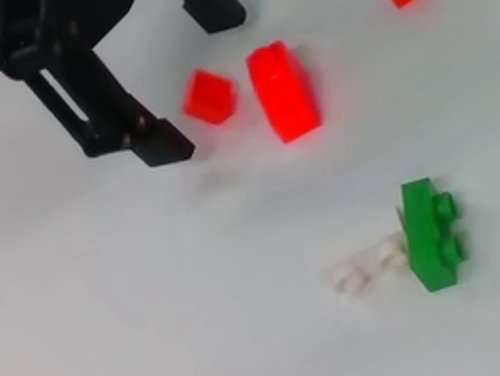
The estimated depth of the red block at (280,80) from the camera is 0.417 meters.
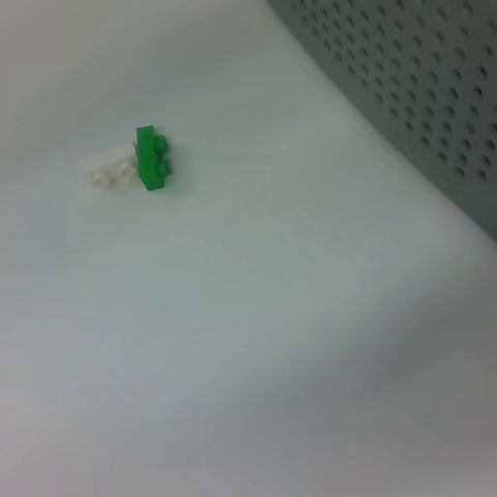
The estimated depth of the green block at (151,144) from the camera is 0.334 meters.
